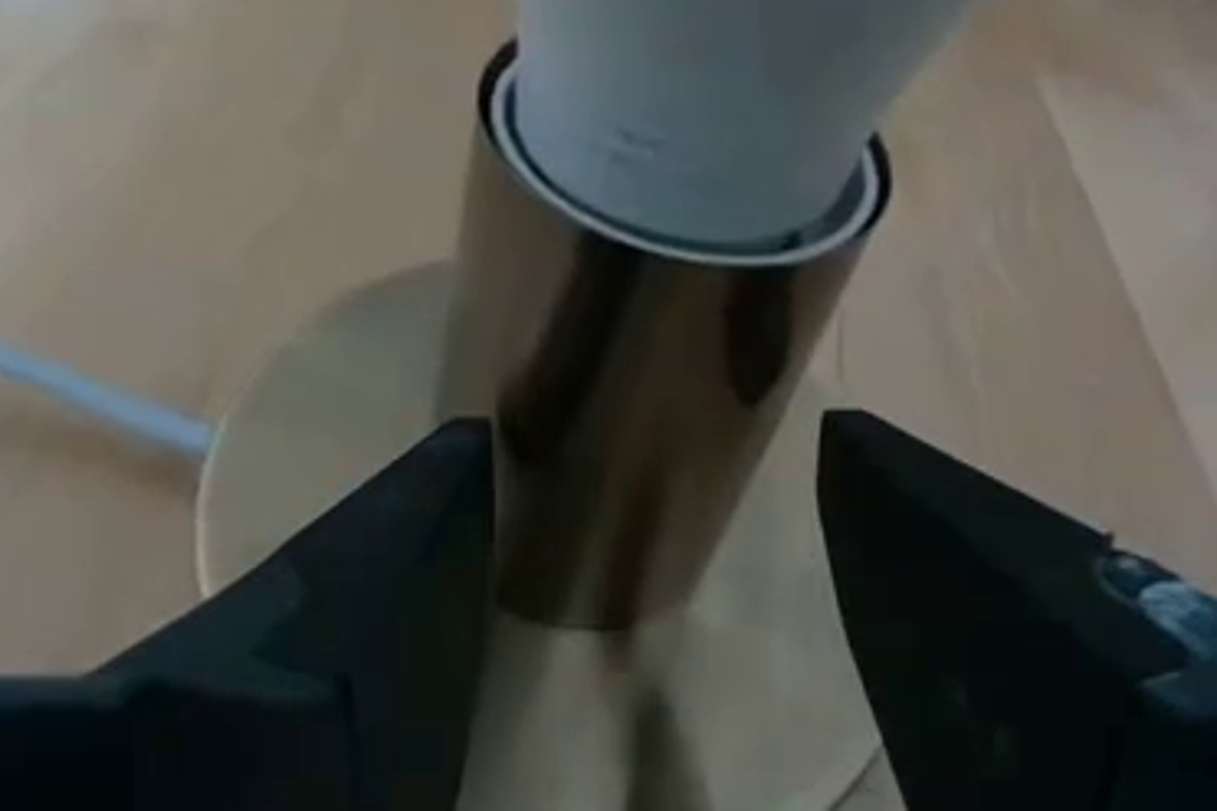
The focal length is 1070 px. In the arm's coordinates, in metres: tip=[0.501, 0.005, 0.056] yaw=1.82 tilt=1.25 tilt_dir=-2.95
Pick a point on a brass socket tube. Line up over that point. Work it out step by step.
Brass socket tube: pixel (644, 395)
Spot straight below the gripper: (654, 459)
Gap right in the picture ≈ -0.004 m
Gap up in the picture ≈ -0.005 m (as if seen from straight overhead; perspective puts the point's pixel above the landing spot)
Picture right, in the arm's axes = (cos(yaw), sin(yaw)) = (cos(1.82), sin(1.82)) = (-0.247, 0.969)
Picture up, in the arm's axes = (-sin(yaw), cos(yaw)) = (-0.969, -0.247)
Move = gap right × picture right + gap up × picture up = -0.004 × (-0.247, 0.969) + (-0.005) × (-0.969, -0.247) = (0.006, -0.003) m
Target = tip + move = (0.501, 0.005) + (0.006, -0.003) = (0.507, 0.002) m
Distance to move = √(0.006² + (-0.003)²) = 0.007 m
Already lined up (within 0.02 m)? 0.007 < 0.02, so yes
